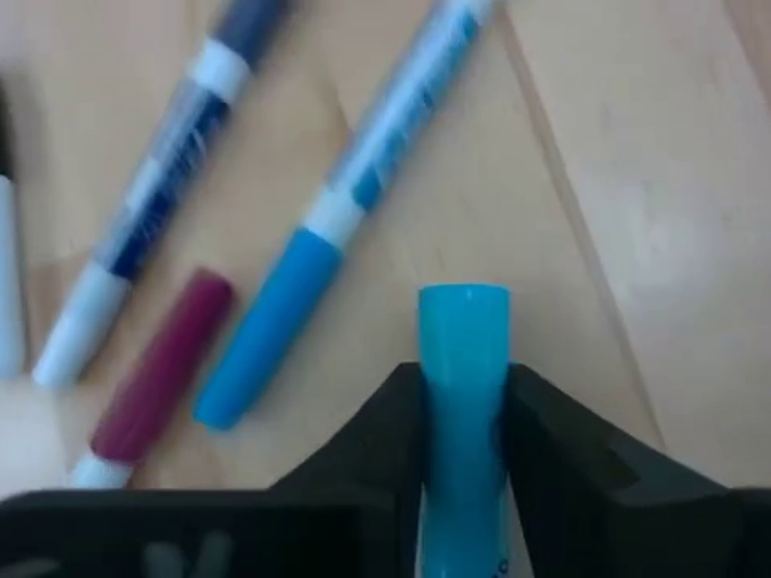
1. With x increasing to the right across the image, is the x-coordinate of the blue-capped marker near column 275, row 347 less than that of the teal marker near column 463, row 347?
Yes
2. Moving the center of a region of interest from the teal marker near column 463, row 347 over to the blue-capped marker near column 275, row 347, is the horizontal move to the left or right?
Left
